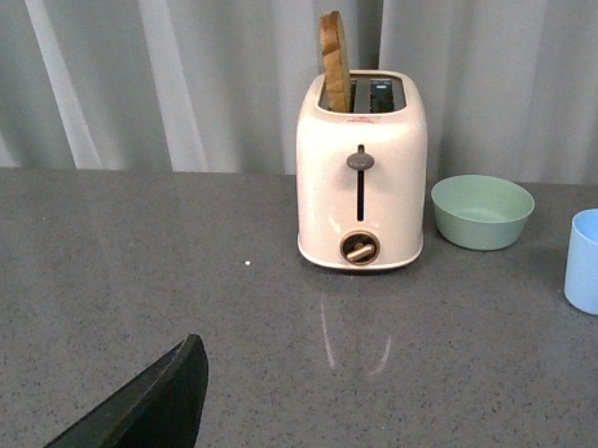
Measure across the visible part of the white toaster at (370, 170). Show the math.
Real span ≈ 12.1 cm
Edges: (297, 170), (425, 170)
Span in the image = 425 - 297 = 128 px
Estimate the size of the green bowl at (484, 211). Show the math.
Real span ≈ 11.5 cm
Edges: (435, 212), (531, 212)
Span in the image = 531 - 435 = 96 px
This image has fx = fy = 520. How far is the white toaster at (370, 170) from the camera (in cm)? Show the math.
Depth = focal length × real span / span in the image = 520 × 12.1 / 128 = 49.2 cm
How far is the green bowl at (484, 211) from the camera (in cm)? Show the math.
Depth = focal length × real span / span in the image = 520 × 11.5 / 96 = 62.3 cm
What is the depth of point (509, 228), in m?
0.572
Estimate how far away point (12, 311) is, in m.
0.491
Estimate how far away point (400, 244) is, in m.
0.519
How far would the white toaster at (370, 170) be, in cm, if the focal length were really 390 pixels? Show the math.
Depth = focal length × real span / span in the image = 390 × 12.1 / 128 = 36.9 cm
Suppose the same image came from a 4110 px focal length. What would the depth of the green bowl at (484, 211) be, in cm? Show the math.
Depth = focal length × real span / span in the image = 4110 × 11.5 / 96 = 492.3 cm
